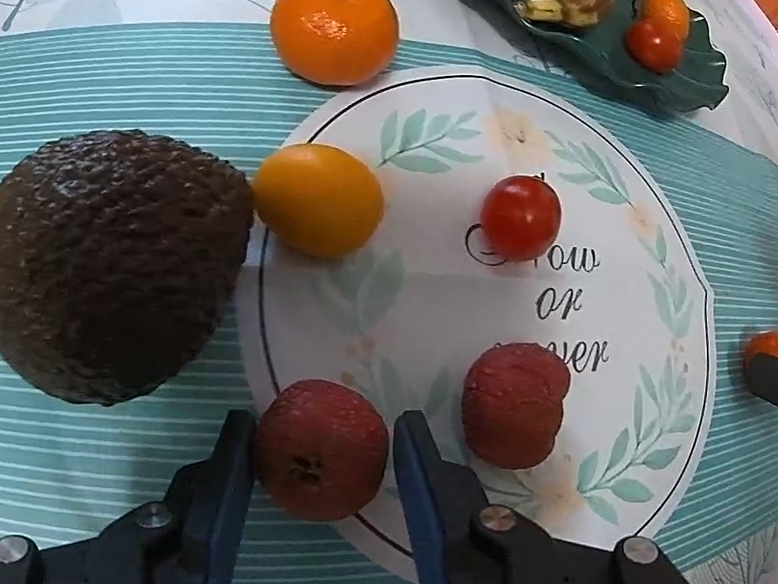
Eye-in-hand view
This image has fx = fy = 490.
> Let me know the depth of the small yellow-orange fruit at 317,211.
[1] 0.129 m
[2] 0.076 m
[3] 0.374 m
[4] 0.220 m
[1]
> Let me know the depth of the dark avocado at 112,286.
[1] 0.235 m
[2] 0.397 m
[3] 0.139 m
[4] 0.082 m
[4]
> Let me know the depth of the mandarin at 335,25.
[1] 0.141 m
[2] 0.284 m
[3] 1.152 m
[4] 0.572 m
[1]
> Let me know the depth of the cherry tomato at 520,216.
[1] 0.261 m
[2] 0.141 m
[2]
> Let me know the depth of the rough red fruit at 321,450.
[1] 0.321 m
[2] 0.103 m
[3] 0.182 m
[2]
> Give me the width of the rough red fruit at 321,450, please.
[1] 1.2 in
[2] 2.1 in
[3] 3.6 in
[1]
